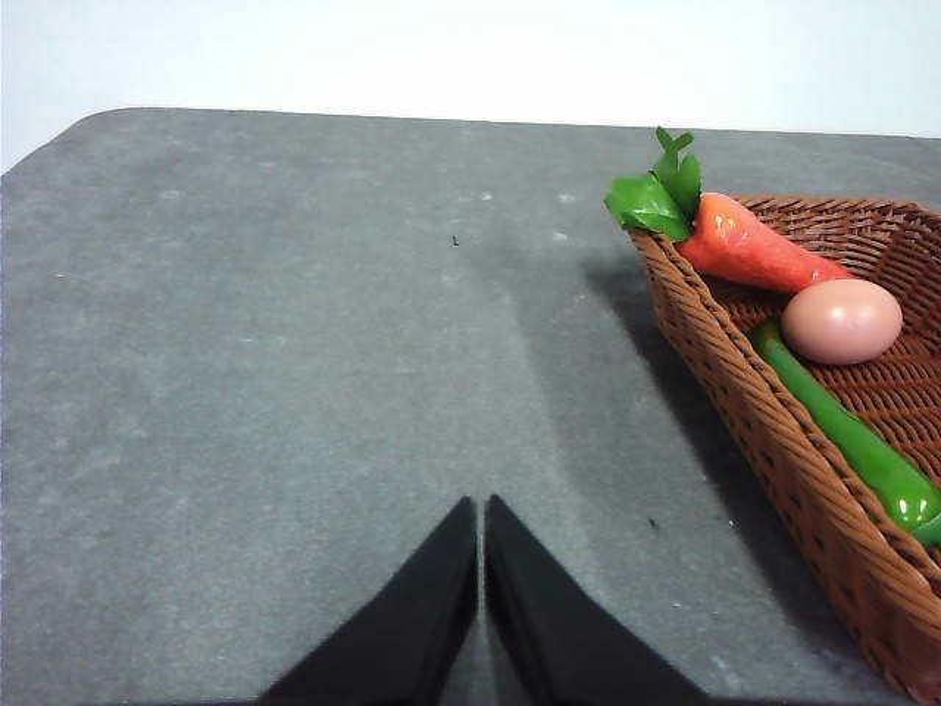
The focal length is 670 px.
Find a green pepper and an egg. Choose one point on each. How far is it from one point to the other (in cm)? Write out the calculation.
Green pepper: at (906, 491), depth ≈ 23.3 cm
Egg: at (838, 322), depth ≈ 33.3 cm
Offset across the image ≈ 7.0 cm
Depth offset = 33.3 - 23.3 = 10.0 cm
Total distance = √(offset across the image² + depth offset²) = √(7.0² + 10.0²) = 12.2 cm
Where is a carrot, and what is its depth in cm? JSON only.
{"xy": [716, 234], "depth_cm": 36.3}
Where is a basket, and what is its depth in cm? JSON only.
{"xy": [879, 580], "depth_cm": 18.0}
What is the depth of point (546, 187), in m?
0.58
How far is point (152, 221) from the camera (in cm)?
47.7
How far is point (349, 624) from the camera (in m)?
0.08
